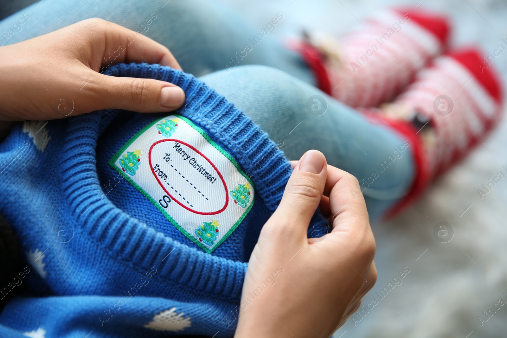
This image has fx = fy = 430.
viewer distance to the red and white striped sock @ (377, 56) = 52.4 cm
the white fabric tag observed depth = 27.5 cm
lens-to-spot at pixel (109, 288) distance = 26.2 cm
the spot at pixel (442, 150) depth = 49.8 cm
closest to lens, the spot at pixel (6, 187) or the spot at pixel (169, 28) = The spot at pixel (6, 187)
